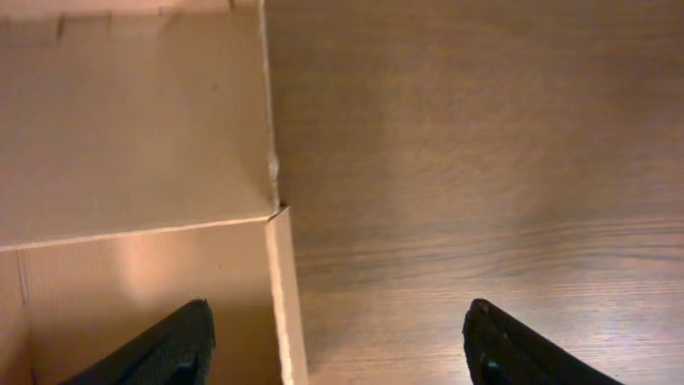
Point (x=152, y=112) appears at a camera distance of 0.171 meters.
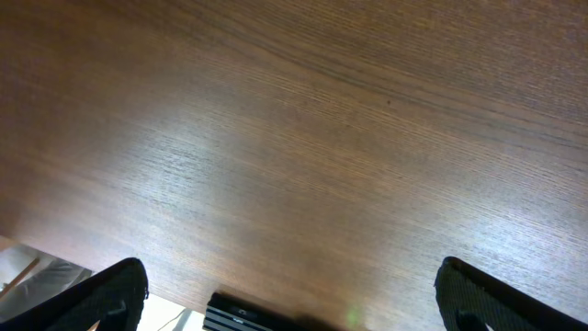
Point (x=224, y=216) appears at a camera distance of 0.343 meters.
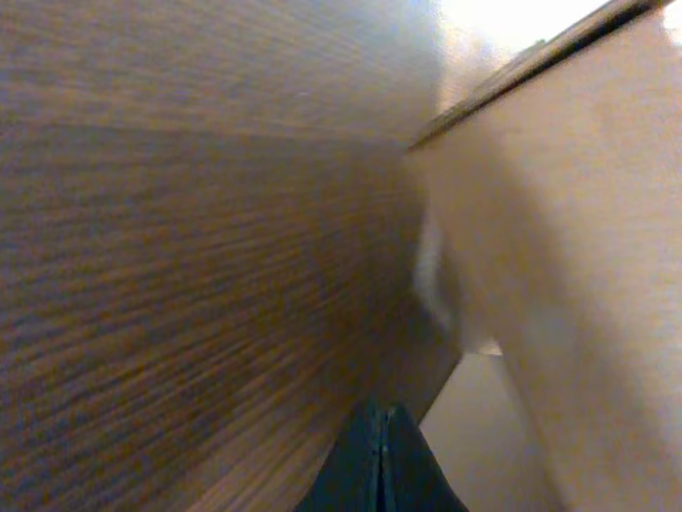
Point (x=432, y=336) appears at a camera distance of 0.227 meters.
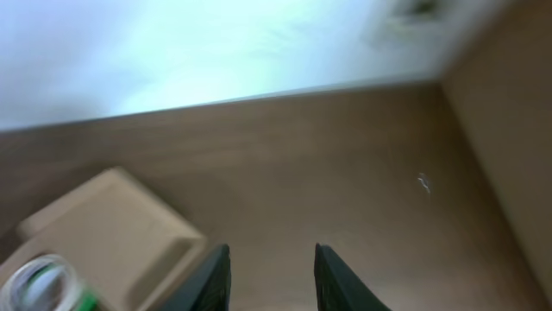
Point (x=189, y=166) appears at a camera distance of 0.561 meters.
